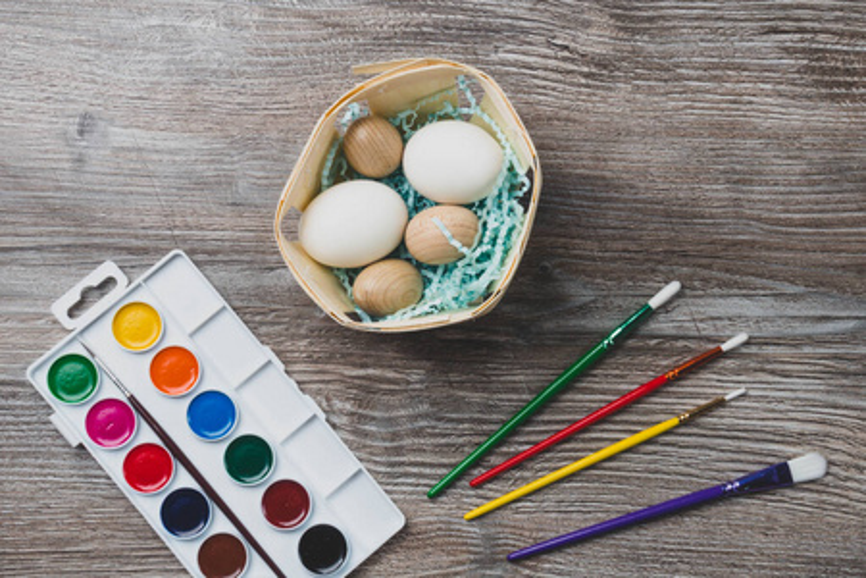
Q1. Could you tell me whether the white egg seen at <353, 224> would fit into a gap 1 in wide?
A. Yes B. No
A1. B.

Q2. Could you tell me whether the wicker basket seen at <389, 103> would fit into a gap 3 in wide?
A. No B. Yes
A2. A.

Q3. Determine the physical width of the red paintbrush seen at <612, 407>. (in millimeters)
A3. 5 mm

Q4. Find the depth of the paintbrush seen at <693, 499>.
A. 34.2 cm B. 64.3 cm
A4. B.

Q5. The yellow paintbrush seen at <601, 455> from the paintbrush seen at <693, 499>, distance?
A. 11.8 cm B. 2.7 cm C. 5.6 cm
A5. C.

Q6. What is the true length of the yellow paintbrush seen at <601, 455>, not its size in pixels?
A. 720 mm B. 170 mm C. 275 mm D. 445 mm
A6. B.

